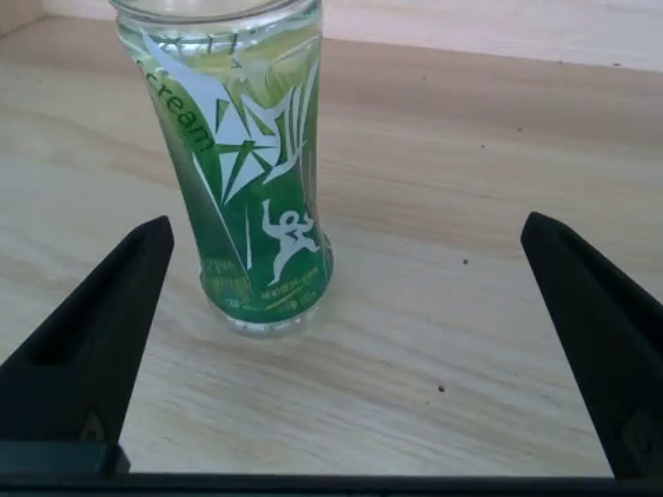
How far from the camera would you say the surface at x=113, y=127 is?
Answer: approx. 40.0 centimeters
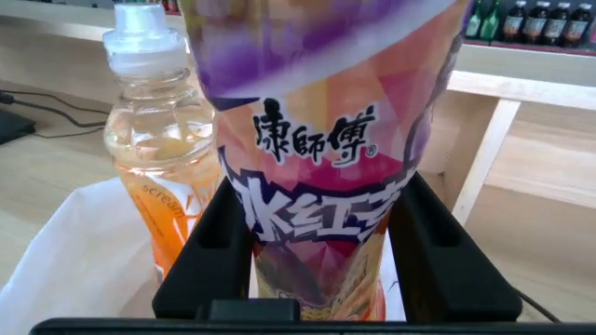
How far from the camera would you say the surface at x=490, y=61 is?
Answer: approx. 31.7 centimeters
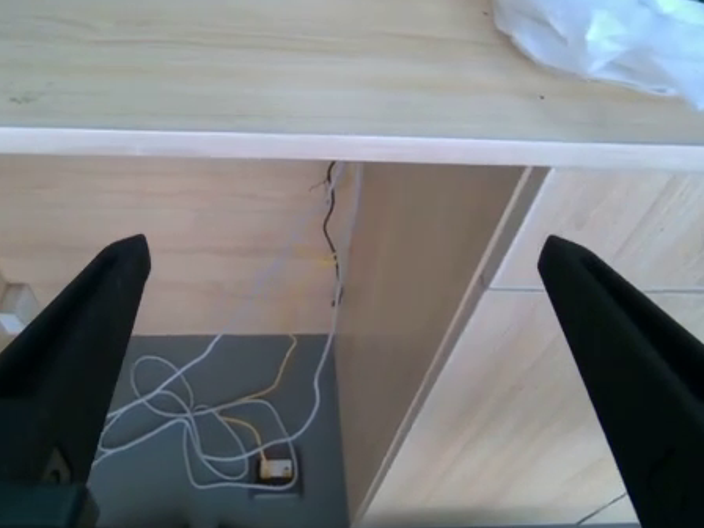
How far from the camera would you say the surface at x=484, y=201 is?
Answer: approx. 45.4 centimeters
